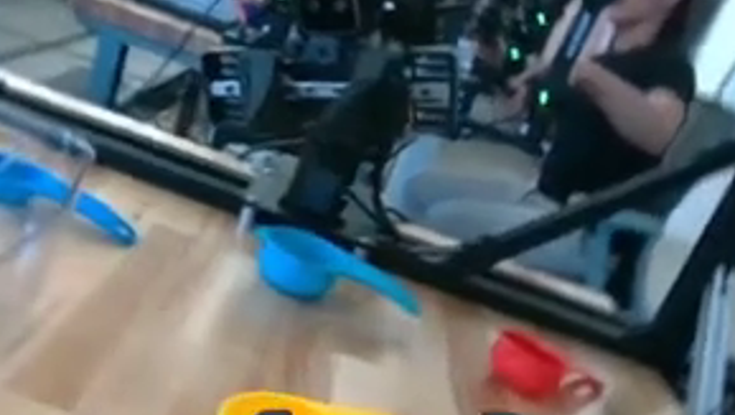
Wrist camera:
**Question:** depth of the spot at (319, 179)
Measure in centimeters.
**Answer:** roughly 75.4cm

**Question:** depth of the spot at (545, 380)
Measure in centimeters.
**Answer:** roughly 61.9cm

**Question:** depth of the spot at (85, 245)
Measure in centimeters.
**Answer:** roughly 58.1cm

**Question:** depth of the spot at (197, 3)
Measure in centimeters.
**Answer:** roughly 206.2cm

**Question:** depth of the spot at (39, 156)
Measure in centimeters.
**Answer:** roughly 71.4cm

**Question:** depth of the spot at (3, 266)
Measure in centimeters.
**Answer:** roughly 50.7cm

